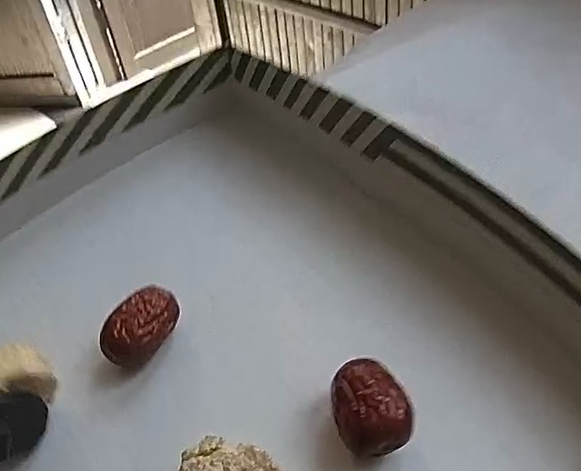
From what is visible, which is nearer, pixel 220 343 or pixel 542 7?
pixel 220 343

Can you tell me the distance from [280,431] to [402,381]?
39mm

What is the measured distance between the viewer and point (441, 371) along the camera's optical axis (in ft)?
0.501

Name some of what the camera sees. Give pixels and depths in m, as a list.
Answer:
- dates (140, 325): 0.155 m
- small chunk (14, 370): 0.137 m

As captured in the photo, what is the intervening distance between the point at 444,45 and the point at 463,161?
11.7 centimetres

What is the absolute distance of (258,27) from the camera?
3.258 ft

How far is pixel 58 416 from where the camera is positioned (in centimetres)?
14.9

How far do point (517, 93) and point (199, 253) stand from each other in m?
0.193

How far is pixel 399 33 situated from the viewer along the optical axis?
333 millimetres

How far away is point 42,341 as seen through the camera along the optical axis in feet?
0.557

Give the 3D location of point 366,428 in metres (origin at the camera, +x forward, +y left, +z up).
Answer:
(0.128, -0.020, -0.048)

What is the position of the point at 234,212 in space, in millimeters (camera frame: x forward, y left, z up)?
(204, 21, 9)

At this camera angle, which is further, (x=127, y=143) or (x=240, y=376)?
(x=127, y=143)

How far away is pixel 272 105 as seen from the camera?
231 millimetres

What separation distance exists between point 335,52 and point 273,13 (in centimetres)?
14.8

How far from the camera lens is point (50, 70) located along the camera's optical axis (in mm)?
1741

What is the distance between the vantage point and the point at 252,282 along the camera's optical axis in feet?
0.593

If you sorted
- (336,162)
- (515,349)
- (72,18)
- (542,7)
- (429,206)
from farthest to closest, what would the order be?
(72,18), (542,7), (336,162), (429,206), (515,349)
